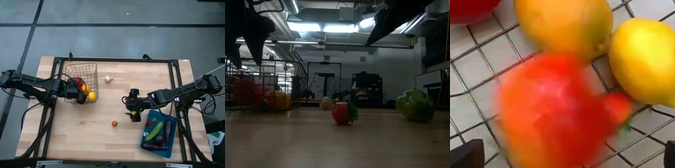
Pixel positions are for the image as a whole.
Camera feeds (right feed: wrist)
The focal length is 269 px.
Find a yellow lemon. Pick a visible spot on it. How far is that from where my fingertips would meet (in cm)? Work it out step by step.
Where the fingertips would meet: pixel (565, 152), depth ~ 11.0 cm
Yellow lemon: pixel (650, 62), depth ~ 17.6 cm
Forward = object depth - fingertip depth = 17.6 - 11.0 = 6.6 cm
Right of the fingertips ~ 6.2 cm
Down from the fingertips ~ -4.8 cm
Distance = sqrt(forward**2 + right**2 + down**2) = sqrt(6.6**2 + 6.2**2 + (-4.8)**2) = 10.2 cm
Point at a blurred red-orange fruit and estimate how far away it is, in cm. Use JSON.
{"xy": [555, 115], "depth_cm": 15.5}
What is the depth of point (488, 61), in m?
0.223
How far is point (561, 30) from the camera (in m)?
0.177
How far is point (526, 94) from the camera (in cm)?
15.5
